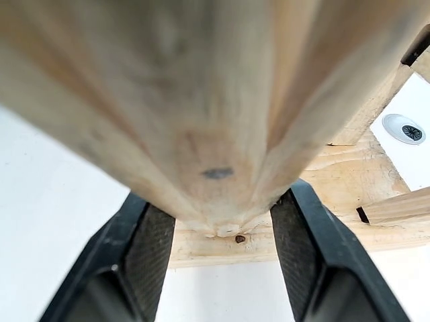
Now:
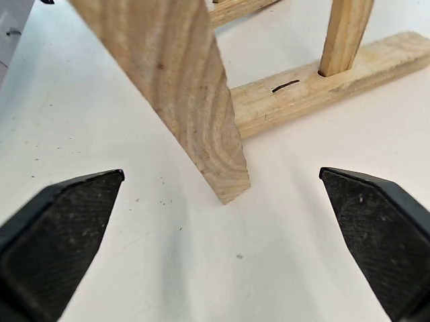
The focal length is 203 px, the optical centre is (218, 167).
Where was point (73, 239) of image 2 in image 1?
on the gripper
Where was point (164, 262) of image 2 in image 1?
out of view
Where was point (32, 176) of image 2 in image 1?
out of view
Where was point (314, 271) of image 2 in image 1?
out of view
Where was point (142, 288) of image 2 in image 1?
out of view
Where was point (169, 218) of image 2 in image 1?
out of view
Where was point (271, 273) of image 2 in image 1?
out of view
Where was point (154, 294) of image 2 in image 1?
out of view
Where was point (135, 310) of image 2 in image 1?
out of view
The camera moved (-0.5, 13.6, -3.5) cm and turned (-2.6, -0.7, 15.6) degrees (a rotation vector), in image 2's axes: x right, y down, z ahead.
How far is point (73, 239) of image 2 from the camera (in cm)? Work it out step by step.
Same point in image 1: it moves with the camera, so can't triangulate
Depth by eye ≈ 6.7 cm
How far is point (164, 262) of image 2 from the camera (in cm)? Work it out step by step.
Same point in image 1: out of view, so can't triangulate
Depth by eye ≈ 12.9 cm
